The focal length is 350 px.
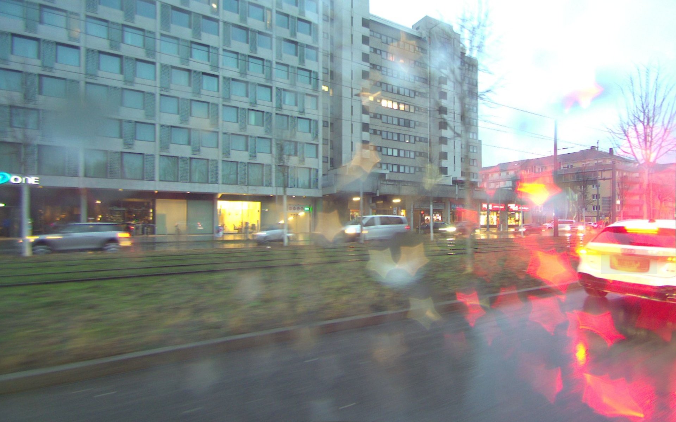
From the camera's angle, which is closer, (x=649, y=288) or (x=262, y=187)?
(x=649, y=288)

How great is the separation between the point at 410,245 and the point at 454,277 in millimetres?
8752

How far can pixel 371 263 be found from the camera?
372 inches

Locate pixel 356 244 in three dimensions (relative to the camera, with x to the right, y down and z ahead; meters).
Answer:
(0.77, 1.45, 17.11)

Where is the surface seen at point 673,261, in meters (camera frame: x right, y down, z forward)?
(4.72, 0.65, 4.92)

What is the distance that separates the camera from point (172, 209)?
35.5m

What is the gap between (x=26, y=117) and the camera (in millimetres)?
12971

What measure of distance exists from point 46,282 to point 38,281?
0.52ft

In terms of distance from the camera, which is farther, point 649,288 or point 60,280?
point 60,280

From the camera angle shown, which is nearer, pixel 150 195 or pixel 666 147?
pixel 666 147

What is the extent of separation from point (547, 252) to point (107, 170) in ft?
112

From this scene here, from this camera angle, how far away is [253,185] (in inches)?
1474

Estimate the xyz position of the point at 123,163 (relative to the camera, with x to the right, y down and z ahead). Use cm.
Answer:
(-2072, -456, 3300)

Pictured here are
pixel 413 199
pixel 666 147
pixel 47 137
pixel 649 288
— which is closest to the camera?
pixel 649 288

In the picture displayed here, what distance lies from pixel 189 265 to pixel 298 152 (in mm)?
32255

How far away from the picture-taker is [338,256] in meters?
11.2

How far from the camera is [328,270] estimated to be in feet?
27.8

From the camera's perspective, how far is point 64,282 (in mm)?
6798

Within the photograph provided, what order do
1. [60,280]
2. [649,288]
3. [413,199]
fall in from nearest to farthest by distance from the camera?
[649,288] → [60,280] → [413,199]

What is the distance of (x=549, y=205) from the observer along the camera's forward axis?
6799 cm

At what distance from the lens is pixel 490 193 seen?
56.5 meters

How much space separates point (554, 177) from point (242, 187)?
120ft

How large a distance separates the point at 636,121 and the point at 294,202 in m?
34.1
